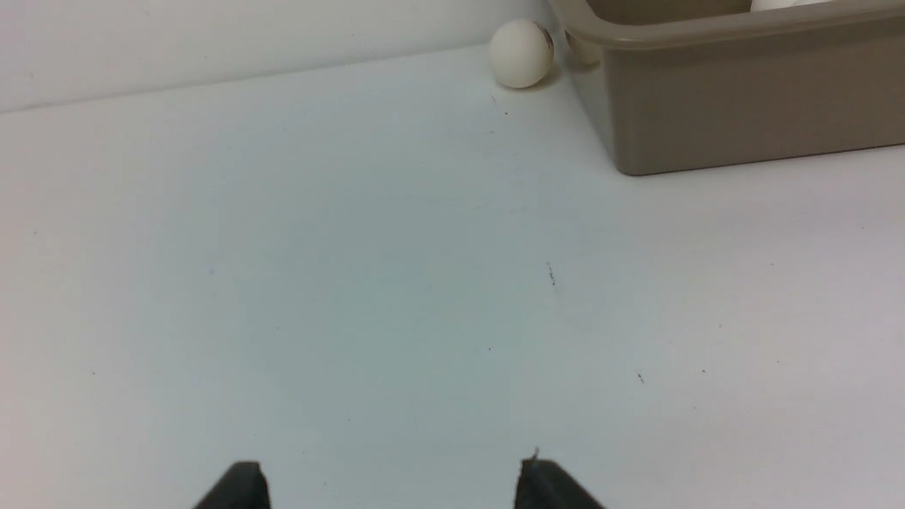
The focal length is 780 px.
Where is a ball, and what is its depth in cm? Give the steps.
Pixel: (523, 48)
Endpoints: (489, 53), (553, 53)
Apparent size = 553 - 489 = 64 px
True size ≈ 4.0 cm
Distance from the camera = focal length × true size / apparent size = 780 × 4.0 / 64 = 48.8 cm
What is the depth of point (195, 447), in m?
0.32
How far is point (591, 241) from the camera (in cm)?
38.7
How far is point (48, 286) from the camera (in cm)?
41.3
